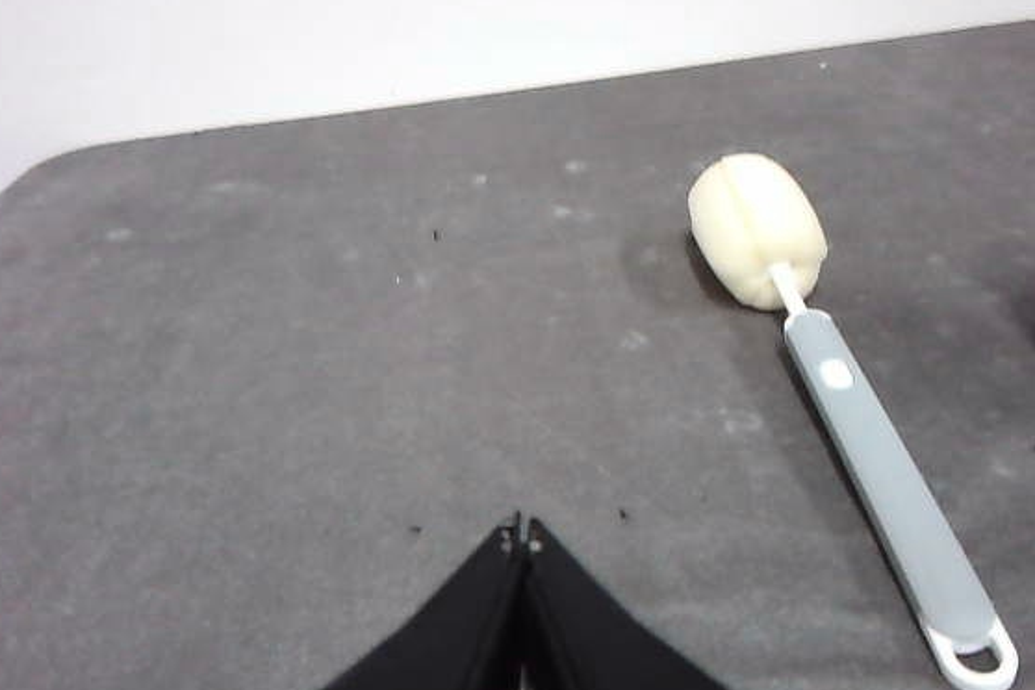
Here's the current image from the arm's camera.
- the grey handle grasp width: 19 millimeters
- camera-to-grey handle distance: 234 millimeters
